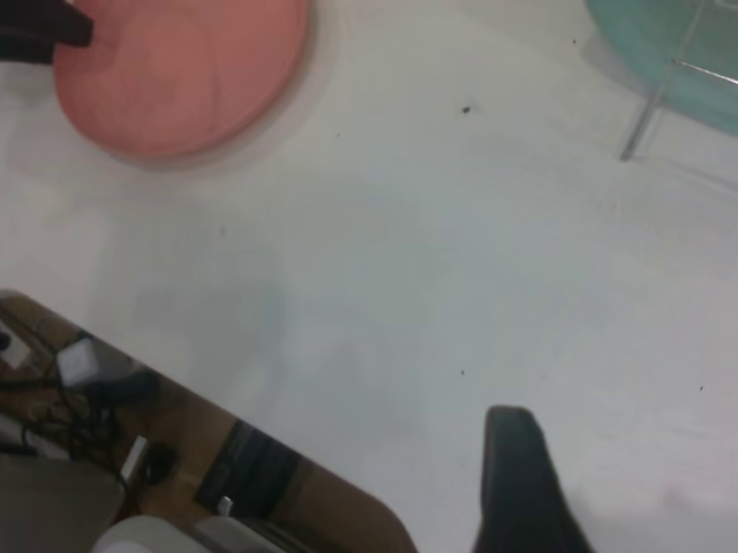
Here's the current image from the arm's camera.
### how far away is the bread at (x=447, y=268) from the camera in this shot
Not in view.

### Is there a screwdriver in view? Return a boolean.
False

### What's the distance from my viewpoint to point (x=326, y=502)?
118.7cm.

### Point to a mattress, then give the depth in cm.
Can't see any mattress.

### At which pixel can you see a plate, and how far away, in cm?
(x=173, y=69), 51.5cm

